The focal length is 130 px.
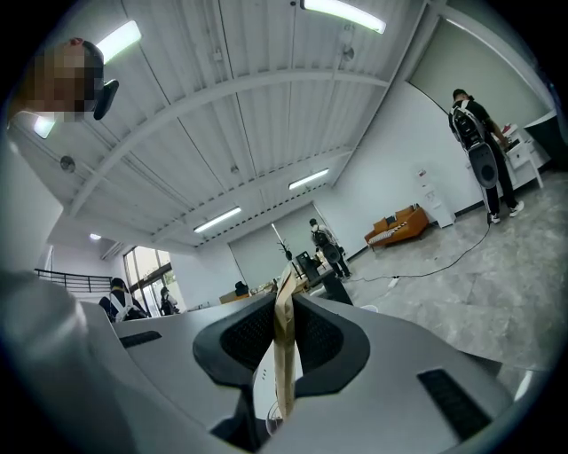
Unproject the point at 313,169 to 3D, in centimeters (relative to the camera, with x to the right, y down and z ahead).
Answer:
(83.4, -169.2, 366.6)

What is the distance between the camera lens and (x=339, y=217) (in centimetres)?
468.2

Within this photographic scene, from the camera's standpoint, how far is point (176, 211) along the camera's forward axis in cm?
230.8

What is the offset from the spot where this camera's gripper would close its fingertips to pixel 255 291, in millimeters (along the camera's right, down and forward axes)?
(-977, 2042, 4016)

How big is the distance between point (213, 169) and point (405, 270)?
3.493m

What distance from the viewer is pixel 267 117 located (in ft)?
5.342

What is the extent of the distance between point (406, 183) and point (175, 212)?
5.024 m

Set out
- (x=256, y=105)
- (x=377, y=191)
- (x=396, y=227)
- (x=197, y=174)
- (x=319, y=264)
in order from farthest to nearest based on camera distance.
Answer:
(x=319, y=264) > (x=377, y=191) > (x=396, y=227) > (x=197, y=174) > (x=256, y=105)

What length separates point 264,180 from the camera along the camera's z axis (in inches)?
111.35

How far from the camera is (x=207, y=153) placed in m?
1.682

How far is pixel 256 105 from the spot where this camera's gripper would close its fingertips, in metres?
2.137

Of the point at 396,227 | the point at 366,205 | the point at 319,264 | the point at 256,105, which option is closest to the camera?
the point at 256,105

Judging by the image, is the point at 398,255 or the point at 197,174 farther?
the point at 398,255

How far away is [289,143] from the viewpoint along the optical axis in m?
2.320

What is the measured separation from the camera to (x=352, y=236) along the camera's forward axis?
14.739ft

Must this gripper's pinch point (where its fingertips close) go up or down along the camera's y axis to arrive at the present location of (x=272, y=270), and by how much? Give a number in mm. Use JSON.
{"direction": "down", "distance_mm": 1418}

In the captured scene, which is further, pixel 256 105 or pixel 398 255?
pixel 398 255

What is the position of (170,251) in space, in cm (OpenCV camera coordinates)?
(-315.3, 65.0, 301.7)

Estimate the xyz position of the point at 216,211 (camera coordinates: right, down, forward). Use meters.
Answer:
(-1.732, -0.413, 3.137)

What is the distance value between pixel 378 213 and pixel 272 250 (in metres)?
3.568

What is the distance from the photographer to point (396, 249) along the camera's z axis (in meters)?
2.549

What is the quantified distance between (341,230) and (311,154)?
9.302 ft

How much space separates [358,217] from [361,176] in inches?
58.99

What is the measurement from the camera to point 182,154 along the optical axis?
1455 millimetres

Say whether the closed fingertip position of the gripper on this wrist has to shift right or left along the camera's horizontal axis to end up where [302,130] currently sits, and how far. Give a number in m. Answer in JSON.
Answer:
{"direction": "right", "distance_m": 0.324}

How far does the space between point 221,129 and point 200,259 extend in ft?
13.944

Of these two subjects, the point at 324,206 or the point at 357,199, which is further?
the point at 324,206
